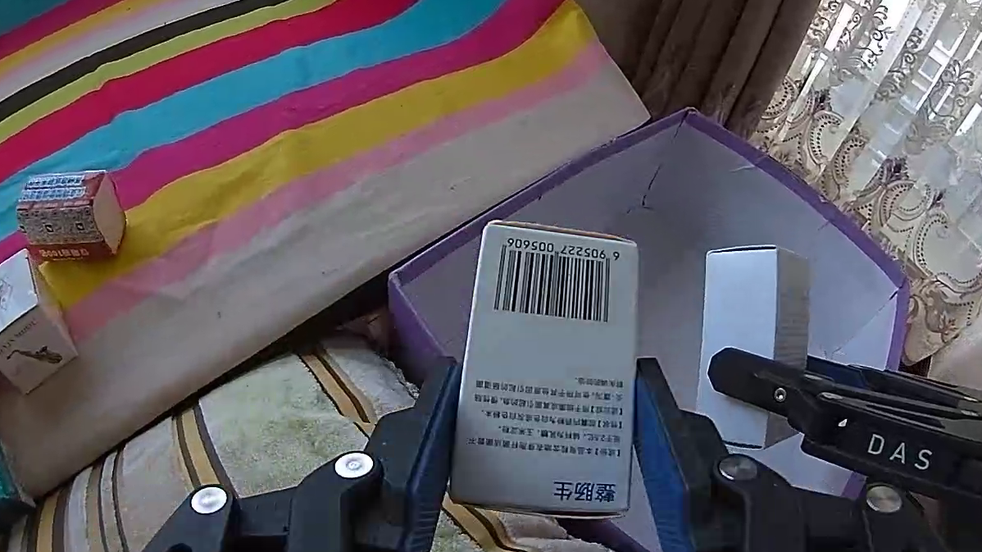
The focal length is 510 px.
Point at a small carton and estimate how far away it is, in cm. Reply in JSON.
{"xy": [544, 416], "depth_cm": 10.1}
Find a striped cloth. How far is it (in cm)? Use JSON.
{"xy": [316, 61], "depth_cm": 34.4}
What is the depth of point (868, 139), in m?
0.87
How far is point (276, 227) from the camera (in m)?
0.23
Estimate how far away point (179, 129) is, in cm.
26.1
